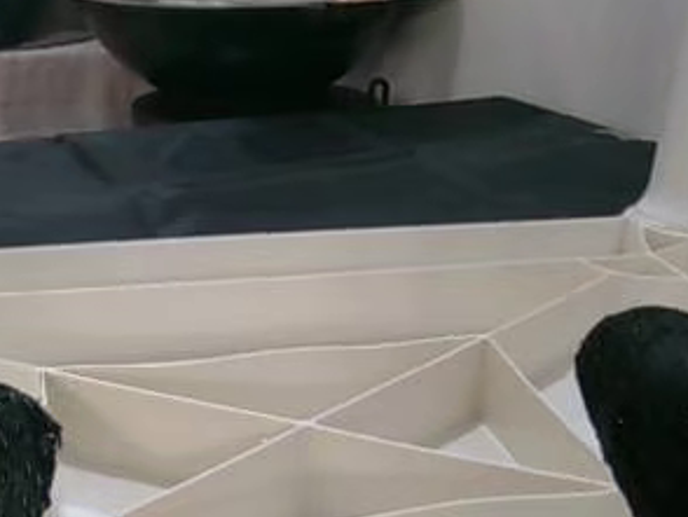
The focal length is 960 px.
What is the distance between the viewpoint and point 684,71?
49.0 centimetres

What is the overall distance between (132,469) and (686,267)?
29.5 cm

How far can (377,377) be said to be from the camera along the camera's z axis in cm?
33.8

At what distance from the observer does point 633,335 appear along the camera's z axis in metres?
0.10

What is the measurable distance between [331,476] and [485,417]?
70 mm

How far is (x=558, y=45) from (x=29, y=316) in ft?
2.17

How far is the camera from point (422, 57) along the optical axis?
42.08 inches

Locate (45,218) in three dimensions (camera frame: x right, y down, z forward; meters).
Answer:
(-0.178, -0.024, 0.559)

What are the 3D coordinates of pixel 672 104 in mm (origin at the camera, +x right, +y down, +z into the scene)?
(164, -77, 496)

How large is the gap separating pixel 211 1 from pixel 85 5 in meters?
0.15

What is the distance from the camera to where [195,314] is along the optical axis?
37.3 centimetres

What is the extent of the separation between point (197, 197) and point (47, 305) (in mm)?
261

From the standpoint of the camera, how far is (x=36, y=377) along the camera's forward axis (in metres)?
0.29

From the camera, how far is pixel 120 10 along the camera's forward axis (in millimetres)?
936

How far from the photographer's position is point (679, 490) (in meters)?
0.09

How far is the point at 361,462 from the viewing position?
276 mm

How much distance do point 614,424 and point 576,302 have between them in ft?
0.94

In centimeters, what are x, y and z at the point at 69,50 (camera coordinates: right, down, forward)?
(-33.8, -25.6, 116.9)
